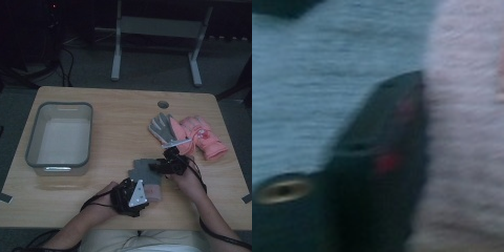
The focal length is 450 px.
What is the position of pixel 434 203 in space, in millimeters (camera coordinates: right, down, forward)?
(12, 16, 97)

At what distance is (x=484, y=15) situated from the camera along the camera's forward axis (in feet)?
0.312

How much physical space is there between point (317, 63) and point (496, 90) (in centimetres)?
7.1

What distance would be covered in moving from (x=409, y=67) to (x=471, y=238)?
48mm

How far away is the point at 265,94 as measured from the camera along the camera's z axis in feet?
0.497

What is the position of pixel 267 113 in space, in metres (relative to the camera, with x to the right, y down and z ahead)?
(-0.031, -0.004, 0.145)

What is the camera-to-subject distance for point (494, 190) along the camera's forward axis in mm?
88

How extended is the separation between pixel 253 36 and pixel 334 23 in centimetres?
4.0

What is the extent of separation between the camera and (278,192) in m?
0.073

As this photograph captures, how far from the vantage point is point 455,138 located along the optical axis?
3.70 inches

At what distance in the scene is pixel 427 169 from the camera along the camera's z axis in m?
0.096

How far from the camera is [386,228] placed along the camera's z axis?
75mm

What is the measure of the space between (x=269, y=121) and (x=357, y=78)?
0.028 m

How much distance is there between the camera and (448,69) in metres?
0.097

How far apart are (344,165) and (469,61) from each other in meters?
0.037

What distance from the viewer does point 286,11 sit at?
0.156 meters

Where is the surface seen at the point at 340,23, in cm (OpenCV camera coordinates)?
(-1.1, -3.2, 14.7)

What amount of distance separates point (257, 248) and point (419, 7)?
0.086 metres
